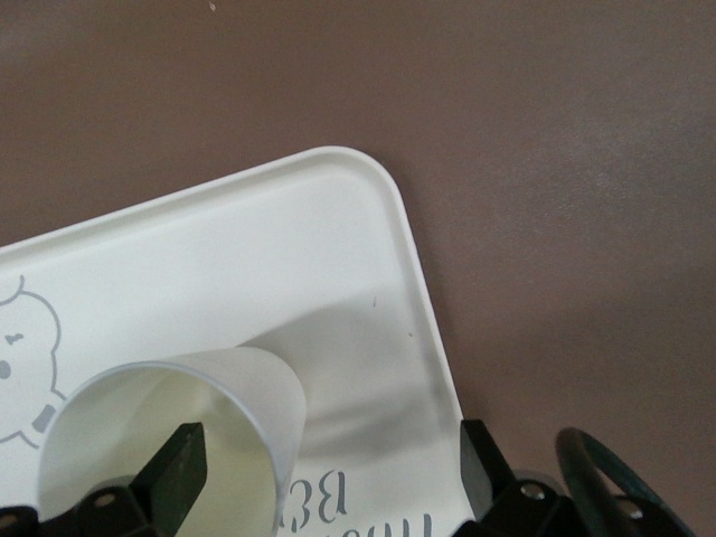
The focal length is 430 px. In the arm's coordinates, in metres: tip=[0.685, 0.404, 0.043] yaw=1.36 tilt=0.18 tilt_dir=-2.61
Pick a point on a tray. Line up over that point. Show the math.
Tray: pixel (286, 256)
Spot straight below the gripper: (348, 397)
Gap right in the image ≈ -0.029 m
Gap up in the image ≈ 0.067 m
Image right, in the arm's axes = (cos(yaw), sin(yaw)) = (cos(1.36), sin(1.36)) = (0.209, 0.978)
Image up, in the arm's axes = (-sin(yaw), cos(yaw)) = (-0.978, 0.209)
Move = gap right * image right + gap up * image up = -0.029 * (0.209, 0.978) + 0.067 * (-0.978, 0.209) = (-0.072, -0.014) m
New position = tip + move = (0.685, 0.404) + (-0.072, -0.014) = (0.613, 0.390) m
Length of the move = sqrt((-0.072)^2 + (-0.014)^2) = 0.073 m
Lined up before the move (within 0.02 m)? 0.073 >= 0.02, so no
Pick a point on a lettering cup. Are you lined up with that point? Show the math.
Lettering cup: pixel (242, 391)
Spot straight below the gripper: (348, 397)
Gap right in the image ≈ -0.022 m
Gap up in the image ≈ 0.023 m
Image right, in the arm's axes = (cos(yaw), sin(yaw)) = (cos(1.36), sin(1.36)) = (0.209, 0.978)
Image up, in the arm's axes = (-sin(yaw), cos(yaw)) = (-0.978, 0.209)
Move = gap right * image right + gap up * image up = -0.022 * (0.209, 0.978) + 0.023 * (-0.978, 0.209) = (-0.027, -0.017) m
New position = tip + move = (0.685, 0.404) + (-0.027, -0.017) = (0.658, 0.387) m
Length of the move = sqrt((-0.027)^2 + (-0.017)^2) = 0.032 m
Lined up (within 0.02 m)? 0.032 >= 0.02, so no
